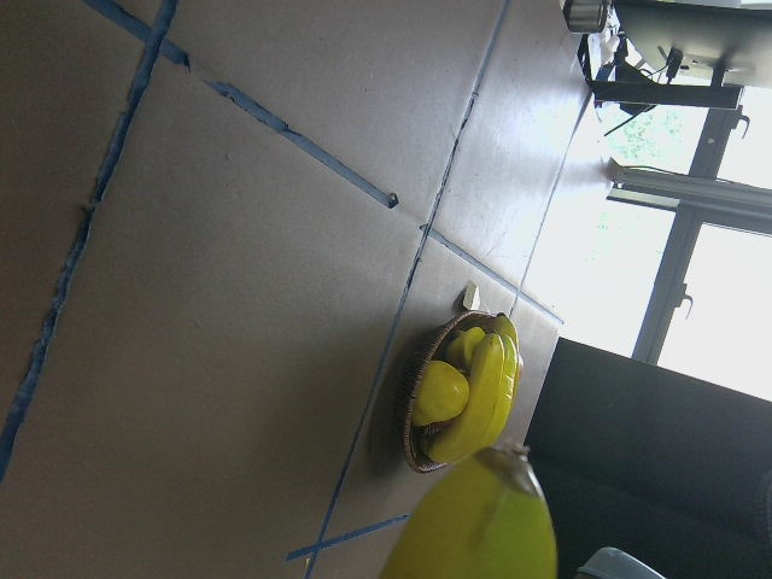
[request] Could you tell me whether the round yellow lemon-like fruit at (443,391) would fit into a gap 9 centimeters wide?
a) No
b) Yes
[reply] b) Yes
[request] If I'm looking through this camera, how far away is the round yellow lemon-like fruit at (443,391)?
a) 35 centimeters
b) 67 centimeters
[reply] b) 67 centimeters
